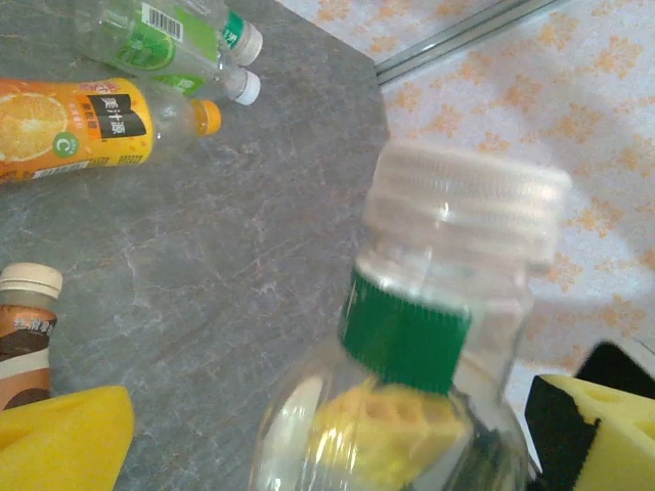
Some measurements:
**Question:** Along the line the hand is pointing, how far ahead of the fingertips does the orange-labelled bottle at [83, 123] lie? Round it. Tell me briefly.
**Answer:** 19 cm forward.

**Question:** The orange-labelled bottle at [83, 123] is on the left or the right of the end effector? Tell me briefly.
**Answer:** left

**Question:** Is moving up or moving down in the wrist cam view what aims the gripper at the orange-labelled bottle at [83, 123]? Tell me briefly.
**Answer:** Shift up, then it points at the orange-labelled bottle at [83, 123].

